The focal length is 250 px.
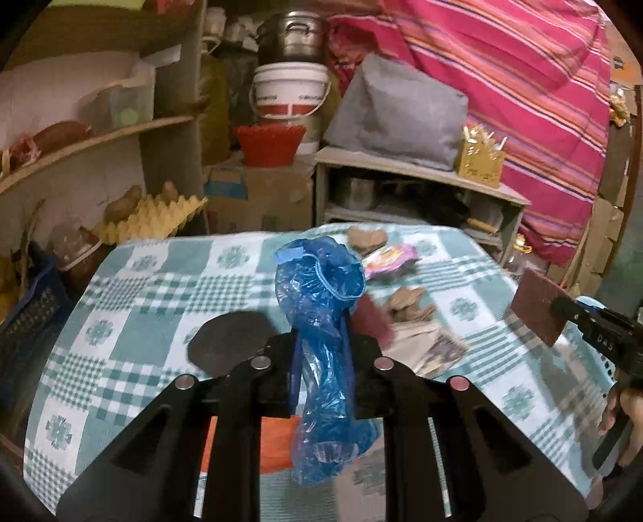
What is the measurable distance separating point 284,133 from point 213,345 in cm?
65.4

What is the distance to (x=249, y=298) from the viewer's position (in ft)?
0.963

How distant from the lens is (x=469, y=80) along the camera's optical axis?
2.366ft

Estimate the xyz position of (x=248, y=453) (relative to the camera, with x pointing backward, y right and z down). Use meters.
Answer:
(-0.042, -0.017, 0.046)

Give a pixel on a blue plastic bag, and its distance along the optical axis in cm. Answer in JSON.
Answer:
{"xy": [321, 321], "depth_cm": 10.8}

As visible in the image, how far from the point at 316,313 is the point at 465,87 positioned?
45.54 inches

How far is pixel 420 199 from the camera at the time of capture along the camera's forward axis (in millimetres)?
907

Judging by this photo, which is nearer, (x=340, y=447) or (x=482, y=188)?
(x=340, y=447)

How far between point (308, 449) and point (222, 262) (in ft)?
1.005

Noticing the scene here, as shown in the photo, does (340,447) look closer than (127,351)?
Yes

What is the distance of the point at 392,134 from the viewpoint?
74.2cm

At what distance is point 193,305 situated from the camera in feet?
0.895

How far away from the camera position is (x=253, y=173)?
664 mm

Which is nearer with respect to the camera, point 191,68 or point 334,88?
point 191,68

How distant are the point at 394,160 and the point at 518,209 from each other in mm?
488

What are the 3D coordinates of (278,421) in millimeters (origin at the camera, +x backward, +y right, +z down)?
(-160, -33, 129)

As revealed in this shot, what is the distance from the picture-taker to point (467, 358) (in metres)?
0.221

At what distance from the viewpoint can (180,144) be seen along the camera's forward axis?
61.2 centimetres

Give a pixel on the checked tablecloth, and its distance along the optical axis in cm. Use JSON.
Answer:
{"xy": [140, 304], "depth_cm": 25.8}
